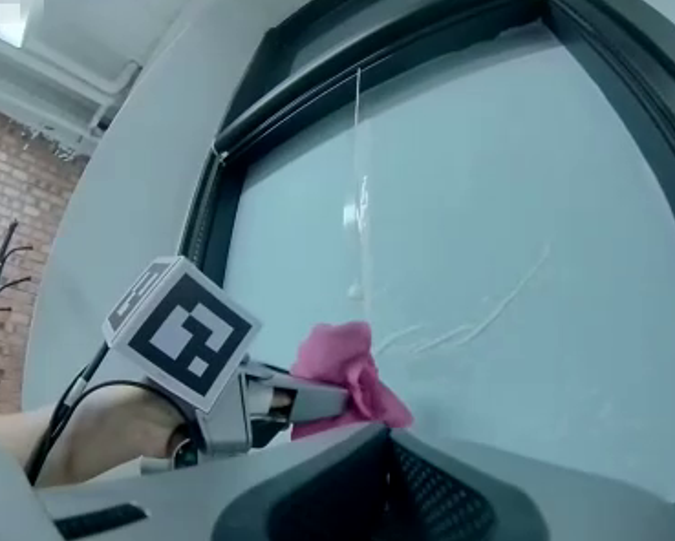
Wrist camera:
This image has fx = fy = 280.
Question: am i right that the cloth @ column 352, row 368 is further from camera than the spot at pixel column 478, row 494
Answer yes or no.
Answer: Yes.

Question: Give the depth of the spot at pixel column 445, row 428 relative to the camera. Use inches. Leave out the unit.
Answer: 9.9

Question: Compared with the spot at pixel column 403, row 437, is the spot at pixel column 529, row 328 closer to the camera? Answer yes or no.
Answer: No.

Question: From where the camera is, is the spot at pixel column 249, row 86 the more distant one compared to the spot at pixel column 200, row 74? Answer yes or no.
Answer: Yes.

